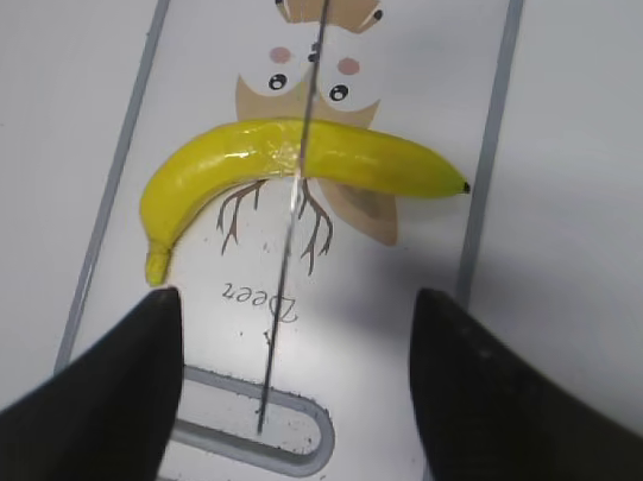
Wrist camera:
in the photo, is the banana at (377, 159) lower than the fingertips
No.

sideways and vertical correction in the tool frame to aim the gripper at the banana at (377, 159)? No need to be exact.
It's 4 cm right and 2 cm down.

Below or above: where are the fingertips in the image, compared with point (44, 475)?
The fingertips appear above point (44, 475) in the image.

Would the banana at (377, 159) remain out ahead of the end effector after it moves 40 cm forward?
no

